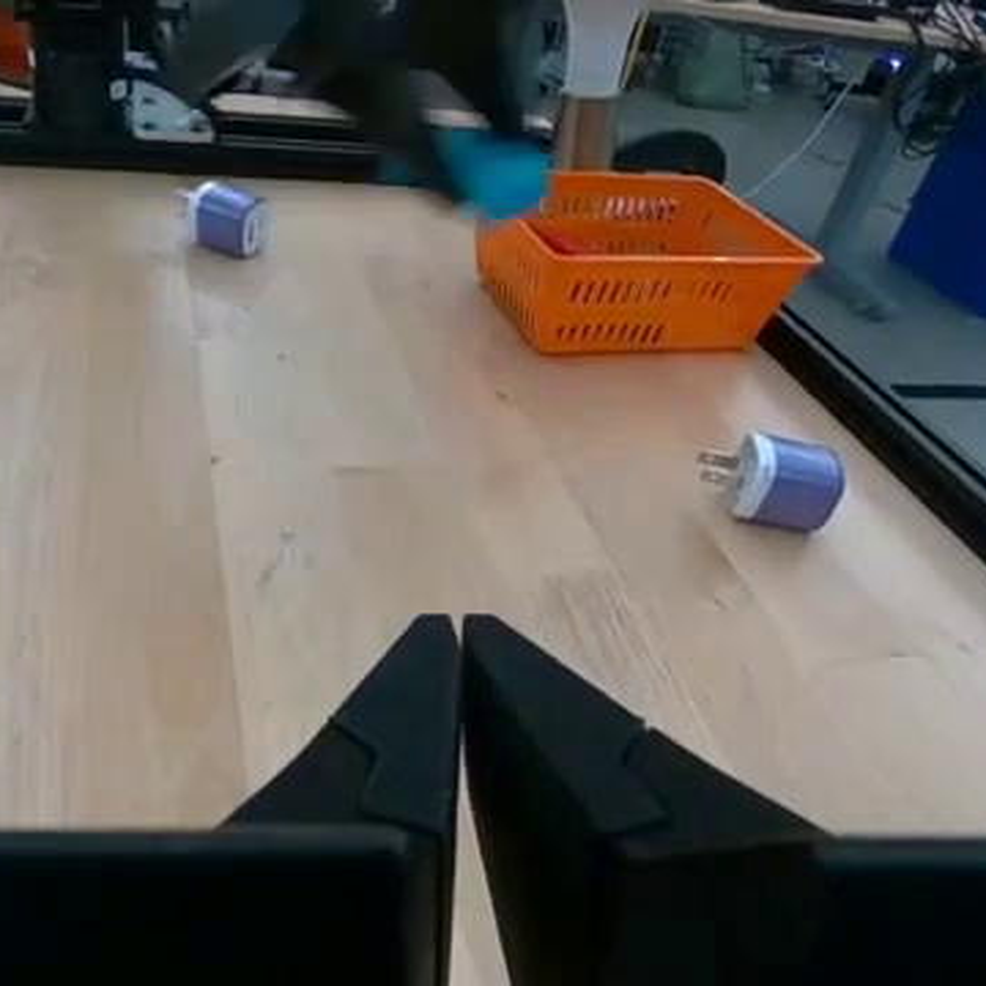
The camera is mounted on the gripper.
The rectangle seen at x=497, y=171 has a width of 3.8 centimetres.
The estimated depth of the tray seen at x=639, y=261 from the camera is 40.8 centimetres.
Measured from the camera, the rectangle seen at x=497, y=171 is 34.3 centimetres away.
